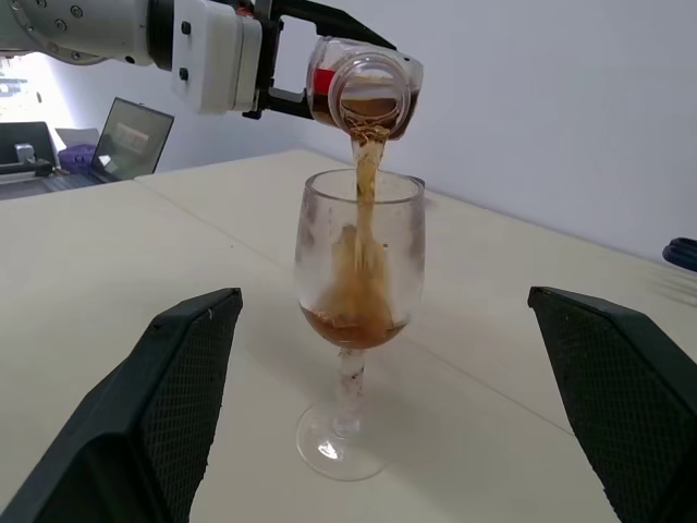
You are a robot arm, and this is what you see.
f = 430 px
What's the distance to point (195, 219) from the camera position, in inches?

21.5 in

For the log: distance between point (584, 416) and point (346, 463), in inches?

7.9 in

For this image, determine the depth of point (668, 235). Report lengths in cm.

52.4 cm

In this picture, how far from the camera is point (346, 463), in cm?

25.3 cm

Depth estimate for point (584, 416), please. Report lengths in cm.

8.1 cm

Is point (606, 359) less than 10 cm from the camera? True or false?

true

